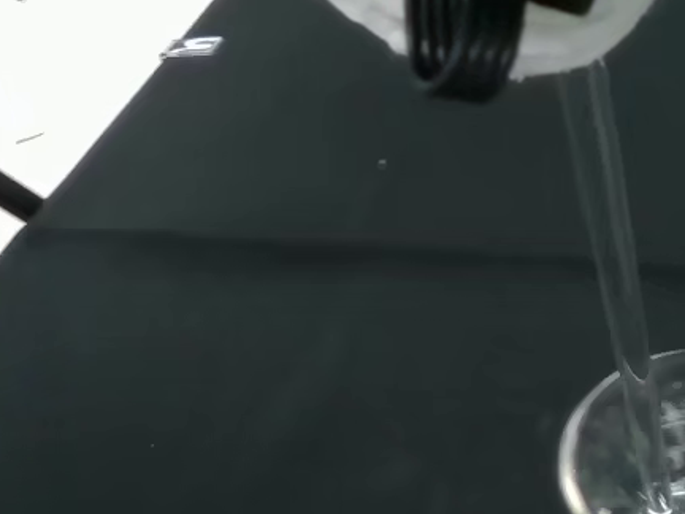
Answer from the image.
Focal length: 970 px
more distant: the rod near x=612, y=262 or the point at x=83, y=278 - The point at x=83, y=278
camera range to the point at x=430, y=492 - 14.5 inches
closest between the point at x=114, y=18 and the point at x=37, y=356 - The point at x=37, y=356
